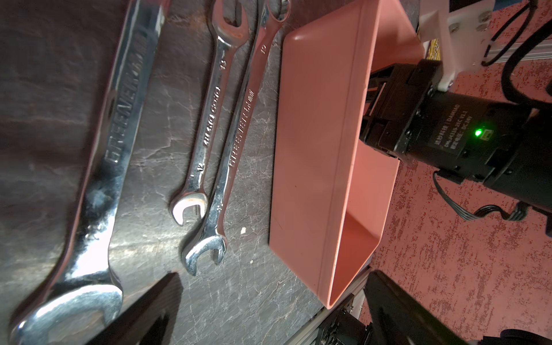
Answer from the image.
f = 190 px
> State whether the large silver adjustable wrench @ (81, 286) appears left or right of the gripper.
left
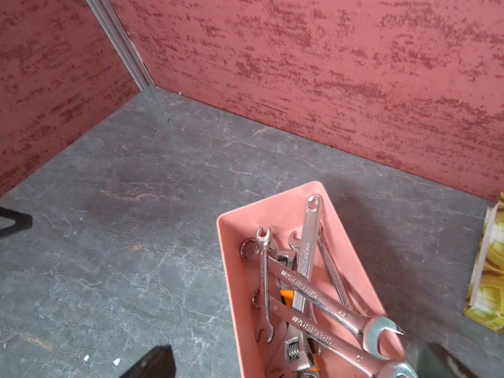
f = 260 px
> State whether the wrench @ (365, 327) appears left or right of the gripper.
right
